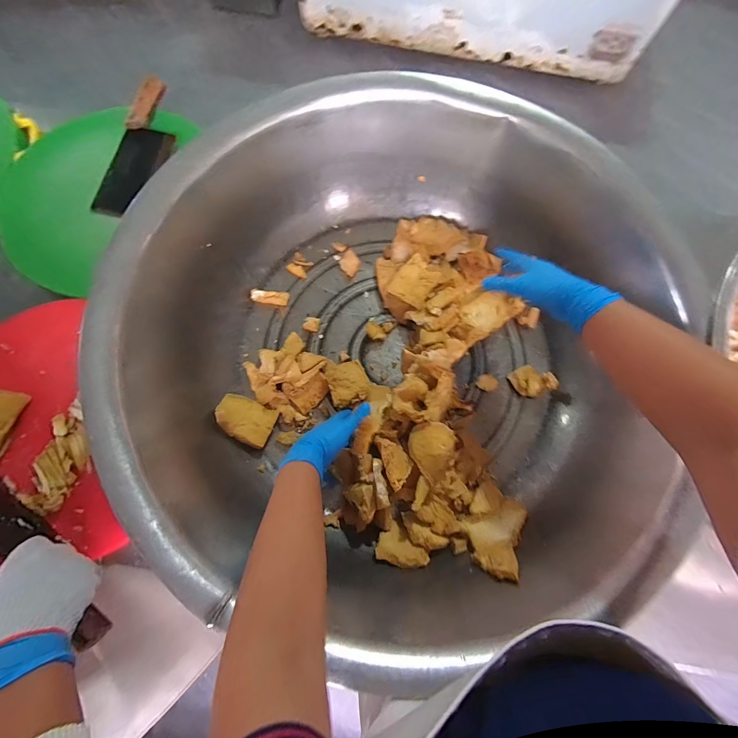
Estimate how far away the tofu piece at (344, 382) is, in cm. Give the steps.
Edges: (341, 362), (353, 406)
True span ≈ 7.3 cm
Span in pixels = sqrt((353 - 341)^2 + (406 - 362)^2) = 46 px
Focal length ≈ 330 px
Depth = focal length * true span / span in pixels = 330 * 7.3 / 46 = 52.4 cm
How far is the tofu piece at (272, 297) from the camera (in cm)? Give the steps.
Edges: (249, 296), (289, 300)
True span ≈ 6.9 cm
Span in pixels = sqrt((289 - 249)^2 + (300 - 296)^2) = 40 px
Depth = focal length * true span / span in pixels = 330 * 6.9 / 40 = 56.9 cm
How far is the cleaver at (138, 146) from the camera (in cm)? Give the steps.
Edges: (157, 76), (101, 214)
True span ≈ 28.6 cm
Span in pixels = sqrt((157 - 101)^2 + (214 - 76)^2) = 149 px
Depth = focal length * true span / span in pixels = 330 * 28.6 / 149 = 63.3 cm
